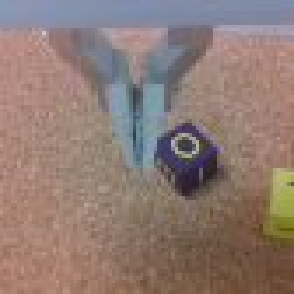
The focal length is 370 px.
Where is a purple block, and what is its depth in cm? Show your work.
Pixel: (183, 155)
Edge pixels: (167, 177), (204, 140)
Span in pixels = sqrt((204 - 167)^2 + (177 - 140)^2) = 52 px
Actual span: about 3.7 cm
Distance = focal length * actual span / span in pixels = 370 * 3.7 / 52 = 26.3 cm
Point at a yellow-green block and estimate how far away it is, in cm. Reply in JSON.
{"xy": [278, 222], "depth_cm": 23.6}
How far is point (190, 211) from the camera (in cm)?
27.0
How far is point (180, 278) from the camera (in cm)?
24.5
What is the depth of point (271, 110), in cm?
31.2
